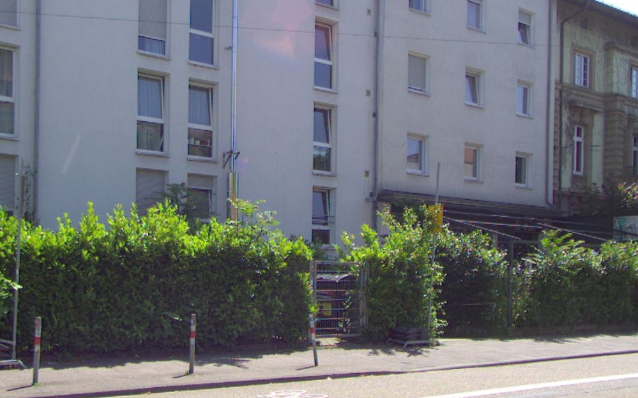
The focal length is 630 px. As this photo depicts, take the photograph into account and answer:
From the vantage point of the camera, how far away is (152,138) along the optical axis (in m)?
17.9

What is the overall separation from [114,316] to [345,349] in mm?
4782

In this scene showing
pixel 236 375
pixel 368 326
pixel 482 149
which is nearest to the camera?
pixel 236 375

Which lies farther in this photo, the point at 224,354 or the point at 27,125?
the point at 27,125

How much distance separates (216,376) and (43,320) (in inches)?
122

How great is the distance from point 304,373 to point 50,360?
413cm

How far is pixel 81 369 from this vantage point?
8.62 metres

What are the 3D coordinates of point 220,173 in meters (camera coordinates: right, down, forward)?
(-3.00, -0.77, 18.93)

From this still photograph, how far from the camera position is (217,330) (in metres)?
11.7

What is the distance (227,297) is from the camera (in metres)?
11.8

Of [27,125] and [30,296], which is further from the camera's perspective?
[27,125]

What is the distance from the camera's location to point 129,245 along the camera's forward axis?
10615mm

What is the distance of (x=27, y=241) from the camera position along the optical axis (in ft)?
31.4

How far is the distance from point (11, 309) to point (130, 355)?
2.17 meters

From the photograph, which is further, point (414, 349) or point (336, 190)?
point (336, 190)

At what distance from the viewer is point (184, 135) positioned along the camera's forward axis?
18485 mm

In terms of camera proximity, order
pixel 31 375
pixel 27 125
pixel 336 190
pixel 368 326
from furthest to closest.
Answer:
pixel 336 190
pixel 27 125
pixel 368 326
pixel 31 375

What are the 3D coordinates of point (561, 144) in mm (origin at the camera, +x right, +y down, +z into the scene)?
(10575, -2212, 30957)

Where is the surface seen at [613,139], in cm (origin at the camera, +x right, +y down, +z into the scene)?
(1344, -251, 3272)

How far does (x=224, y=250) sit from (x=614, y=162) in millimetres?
25671

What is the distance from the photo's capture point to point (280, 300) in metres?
12.5

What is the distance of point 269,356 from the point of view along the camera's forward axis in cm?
1103

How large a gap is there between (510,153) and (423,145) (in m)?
5.12
